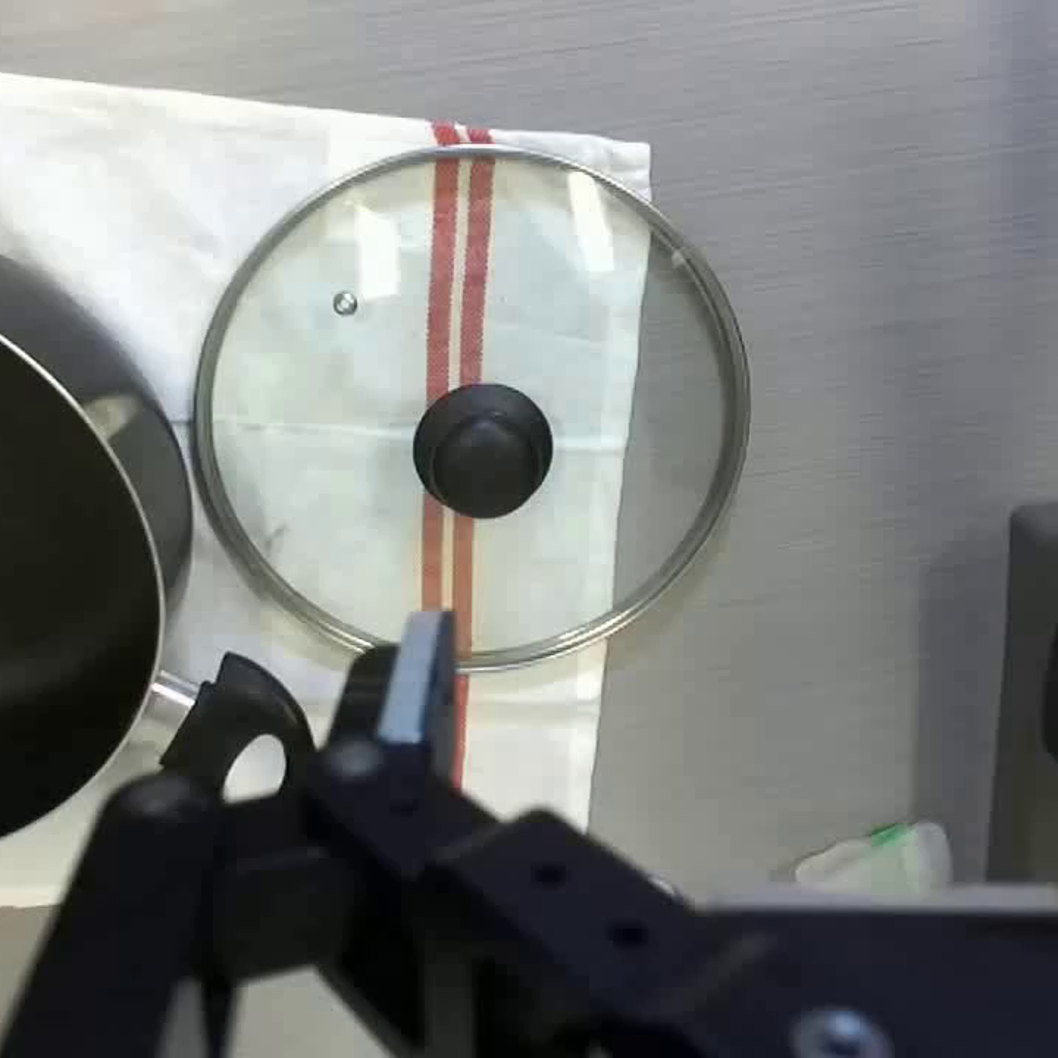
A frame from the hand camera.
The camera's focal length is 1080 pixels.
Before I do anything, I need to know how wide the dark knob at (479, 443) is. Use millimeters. 56
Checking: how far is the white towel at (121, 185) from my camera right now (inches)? 17.2
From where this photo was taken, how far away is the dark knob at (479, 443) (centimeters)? 43.4
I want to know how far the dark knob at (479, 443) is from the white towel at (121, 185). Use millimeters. 178
